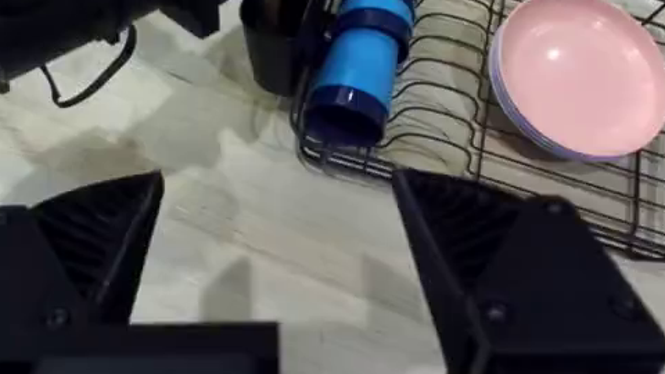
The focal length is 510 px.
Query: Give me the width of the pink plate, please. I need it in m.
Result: Looks like 0.176 m.
